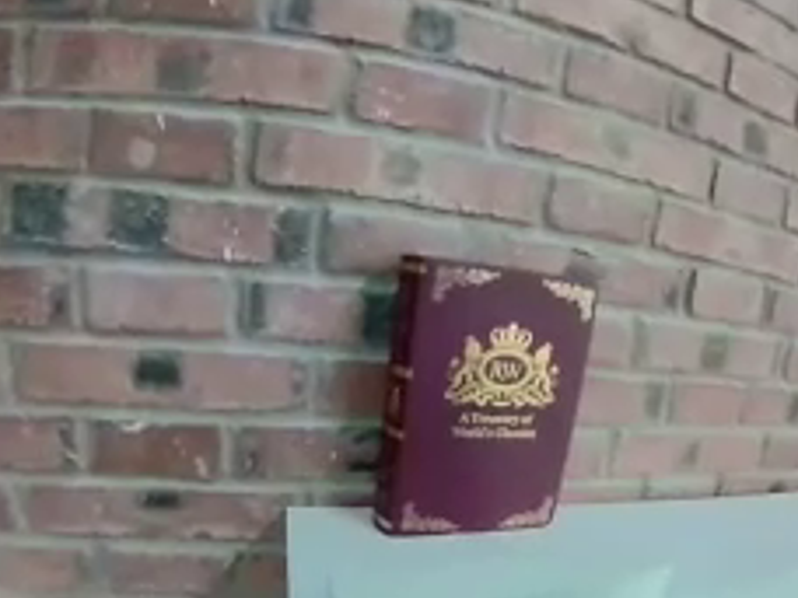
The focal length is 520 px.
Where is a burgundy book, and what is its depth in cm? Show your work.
Pixel: (488, 344)
Edges: (468, 528), (499, 268)
Apparent span = sqrt((499 - 468)^2 + (528 - 268)^2) = 262 px
Real span: about 21.1 cm
Depth = focal length * real span / apparent span = 520 * 21.1 / 262 = 41.9 cm
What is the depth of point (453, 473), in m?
0.41
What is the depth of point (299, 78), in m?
0.36
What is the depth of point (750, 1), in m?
0.43
